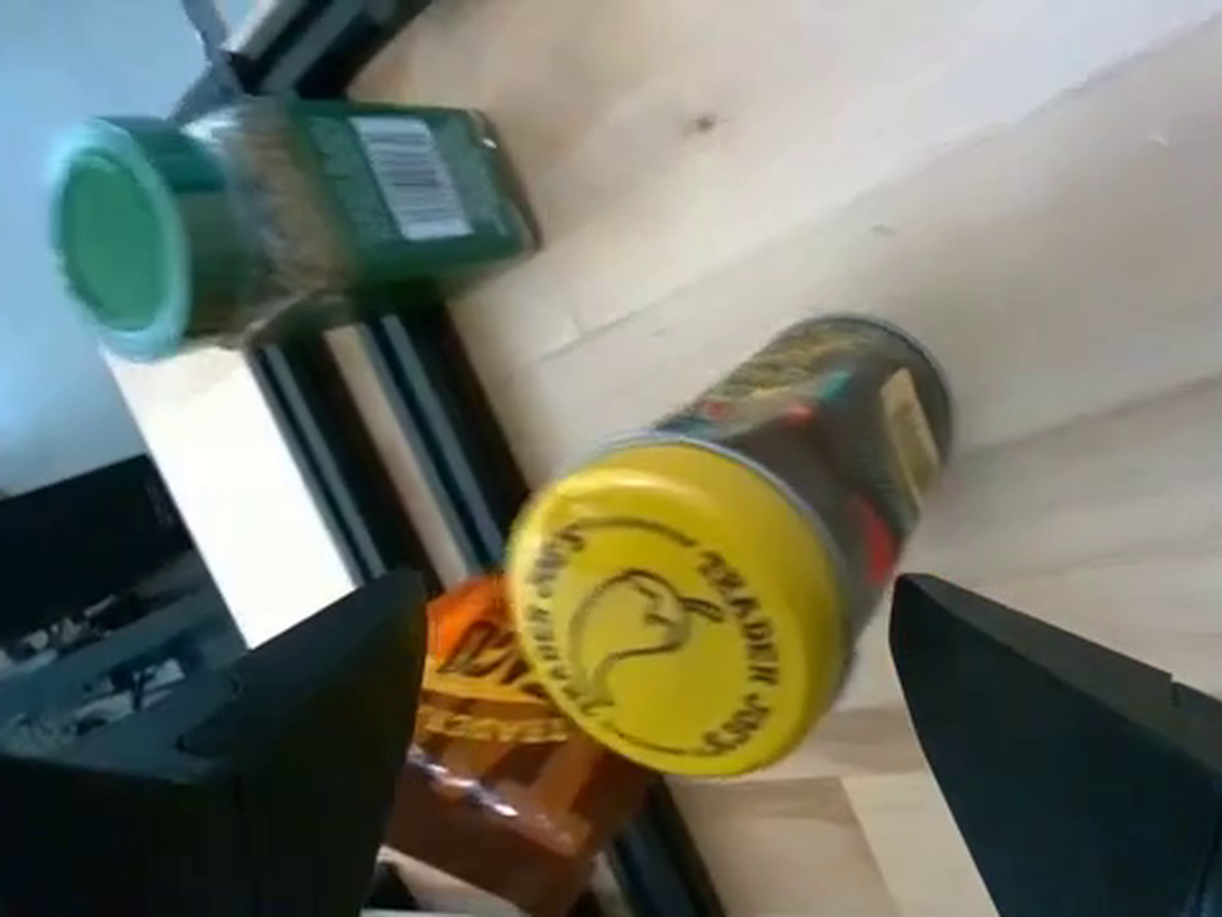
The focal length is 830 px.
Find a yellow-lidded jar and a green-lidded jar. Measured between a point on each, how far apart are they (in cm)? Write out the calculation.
Yellow-lidded jar: pixel (691, 592), depth ≈ 9.8 cm
Green-lidded jar: pixel (266, 210), depth ≈ 15.6 cm
Offset in the image plane ≈ 9.6 cm
Depth offset = 15.6 - 9.8 = 5.8 cm
Total distance = sqrt(offset in the image plane^2 + depth offset^2) = sqrt(9.6^2 + 5.8^2) = 11.2 cm
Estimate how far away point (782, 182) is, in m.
0.185
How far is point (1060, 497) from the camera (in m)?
0.176
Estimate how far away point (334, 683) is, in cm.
7.5
